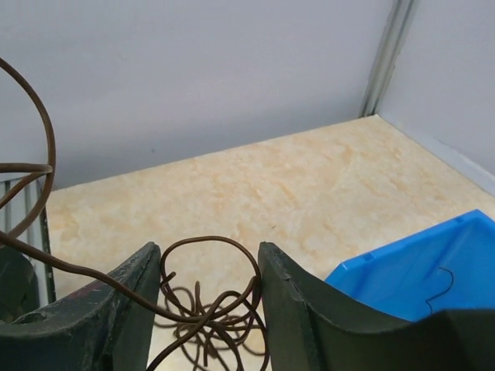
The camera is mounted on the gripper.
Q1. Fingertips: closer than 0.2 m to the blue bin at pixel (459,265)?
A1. No.

